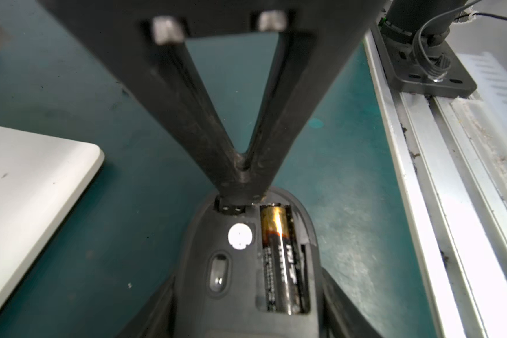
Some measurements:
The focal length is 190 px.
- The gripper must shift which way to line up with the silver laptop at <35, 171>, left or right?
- Left
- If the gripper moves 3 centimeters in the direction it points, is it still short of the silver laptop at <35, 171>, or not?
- Yes
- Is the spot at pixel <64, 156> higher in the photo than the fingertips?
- Yes
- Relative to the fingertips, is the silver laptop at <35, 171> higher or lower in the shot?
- Higher
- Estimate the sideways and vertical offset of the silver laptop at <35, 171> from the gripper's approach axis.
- Left 13.6 centimeters, up 3.1 centimeters
